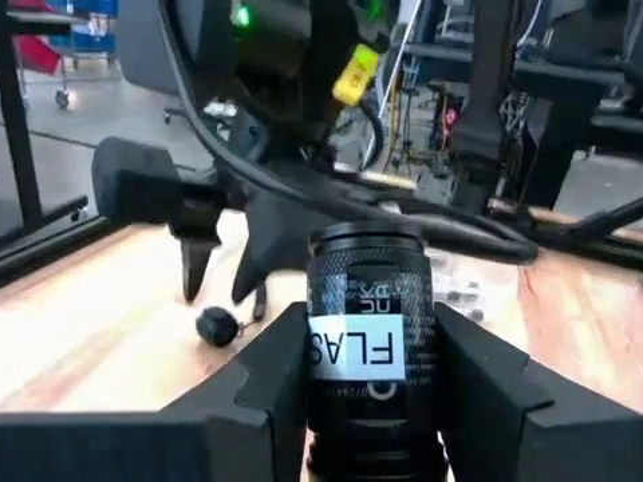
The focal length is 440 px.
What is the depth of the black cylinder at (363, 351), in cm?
8.7
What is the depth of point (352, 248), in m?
0.088
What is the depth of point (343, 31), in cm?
22.4
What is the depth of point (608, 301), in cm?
47.2
